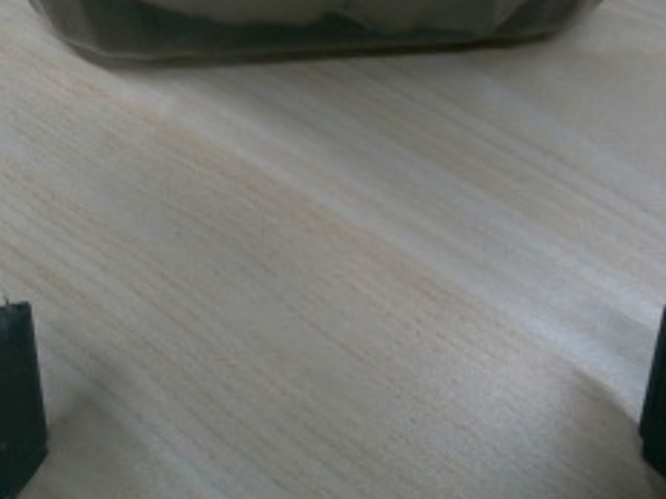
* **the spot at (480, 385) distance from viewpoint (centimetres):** 10.1
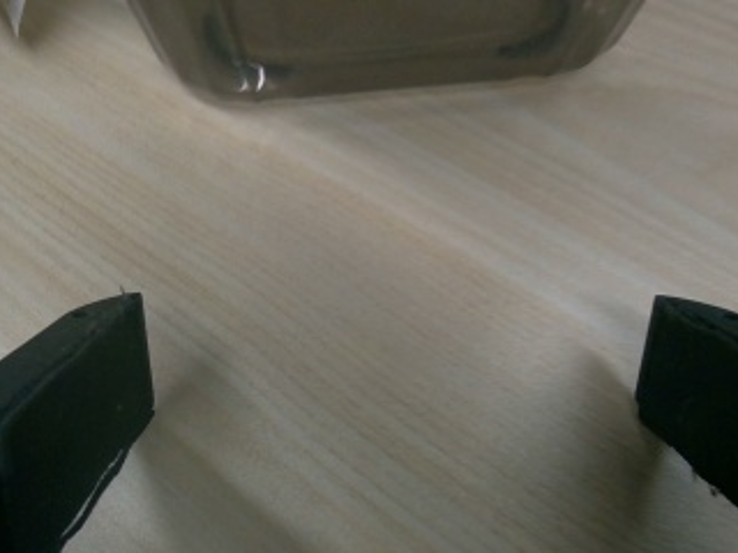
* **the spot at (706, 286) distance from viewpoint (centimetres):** 11.1
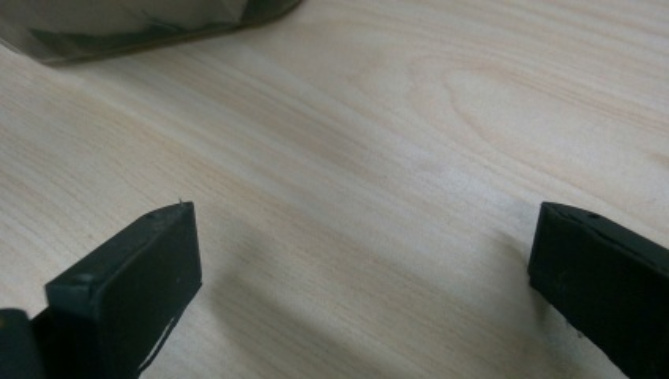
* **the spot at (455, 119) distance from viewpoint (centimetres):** 11.6
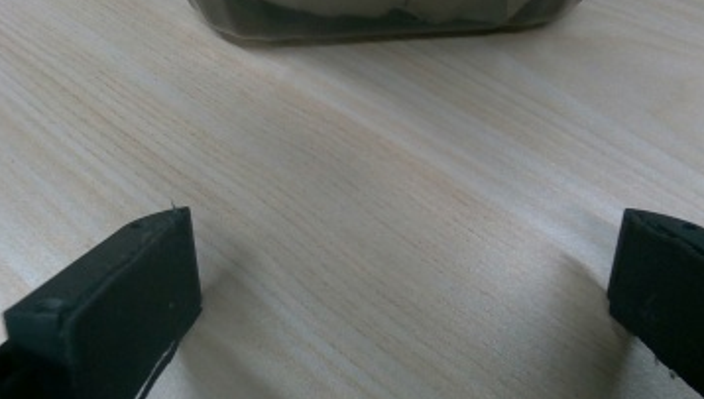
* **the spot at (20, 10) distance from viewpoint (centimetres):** 14.0
